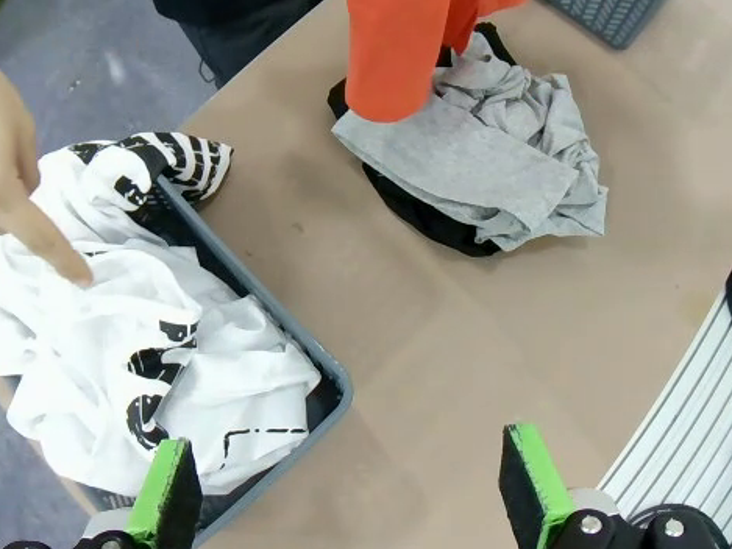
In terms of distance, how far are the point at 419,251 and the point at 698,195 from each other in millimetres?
353

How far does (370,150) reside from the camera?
0.55m

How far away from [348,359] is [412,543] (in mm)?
191

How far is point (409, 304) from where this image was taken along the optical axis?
0.56 metres

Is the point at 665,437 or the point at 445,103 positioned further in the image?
the point at 665,437

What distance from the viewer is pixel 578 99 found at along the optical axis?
0.62 metres

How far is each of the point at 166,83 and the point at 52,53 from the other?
0.52m

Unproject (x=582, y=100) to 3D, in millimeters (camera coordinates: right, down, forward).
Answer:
(261, -207, 621)

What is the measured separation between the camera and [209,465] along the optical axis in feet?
1.34

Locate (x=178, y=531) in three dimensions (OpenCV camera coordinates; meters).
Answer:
(-0.042, 0.059, 0.115)

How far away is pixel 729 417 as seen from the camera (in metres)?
0.66

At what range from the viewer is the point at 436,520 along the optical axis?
1.652ft

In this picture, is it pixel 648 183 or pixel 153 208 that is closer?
pixel 153 208

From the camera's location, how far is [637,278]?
56.5cm

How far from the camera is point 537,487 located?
0.11 meters

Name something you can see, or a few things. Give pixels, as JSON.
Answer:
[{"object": "black bottoms", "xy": [429, 219]}]

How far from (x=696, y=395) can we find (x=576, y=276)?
300 millimetres

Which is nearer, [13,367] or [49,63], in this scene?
[13,367]
